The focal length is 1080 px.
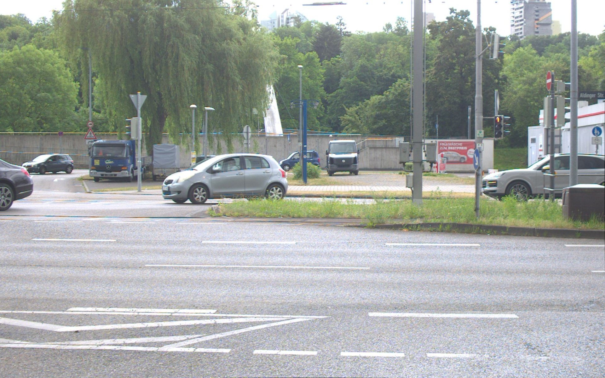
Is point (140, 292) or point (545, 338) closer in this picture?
point (545, 338)

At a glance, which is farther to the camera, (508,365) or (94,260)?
(94,260)

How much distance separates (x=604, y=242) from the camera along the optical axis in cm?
1863

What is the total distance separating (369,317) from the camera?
1070 centimetres

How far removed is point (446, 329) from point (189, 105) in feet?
196

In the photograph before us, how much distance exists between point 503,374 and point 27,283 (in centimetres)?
689

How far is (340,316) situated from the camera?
35.2 feet

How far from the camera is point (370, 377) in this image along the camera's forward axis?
7834 mm

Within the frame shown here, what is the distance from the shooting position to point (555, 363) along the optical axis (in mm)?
8462

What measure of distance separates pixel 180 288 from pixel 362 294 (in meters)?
2.15

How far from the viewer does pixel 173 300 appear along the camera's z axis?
1181cm

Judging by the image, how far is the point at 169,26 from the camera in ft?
224

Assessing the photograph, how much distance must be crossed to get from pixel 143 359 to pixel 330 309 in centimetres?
325

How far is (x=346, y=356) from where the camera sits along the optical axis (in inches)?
341

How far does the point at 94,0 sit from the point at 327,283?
58.0 metres

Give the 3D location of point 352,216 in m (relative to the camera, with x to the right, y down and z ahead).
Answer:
(1.19, 0.71, 24.63)

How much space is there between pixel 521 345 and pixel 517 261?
6.86 m

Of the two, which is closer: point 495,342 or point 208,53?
point 495,342

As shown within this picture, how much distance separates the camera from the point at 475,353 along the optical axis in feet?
28.7

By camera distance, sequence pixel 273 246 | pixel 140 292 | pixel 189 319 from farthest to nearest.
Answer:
pixel 273 246, pixel 140 292, pixel 189 319

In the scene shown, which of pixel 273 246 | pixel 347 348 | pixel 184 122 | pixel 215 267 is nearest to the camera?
pixel 347 348

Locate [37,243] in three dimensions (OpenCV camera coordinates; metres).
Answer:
(-4.36, 0.96, 17.88)

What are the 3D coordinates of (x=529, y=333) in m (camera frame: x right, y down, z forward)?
(2.11, 1.35, 9.91)
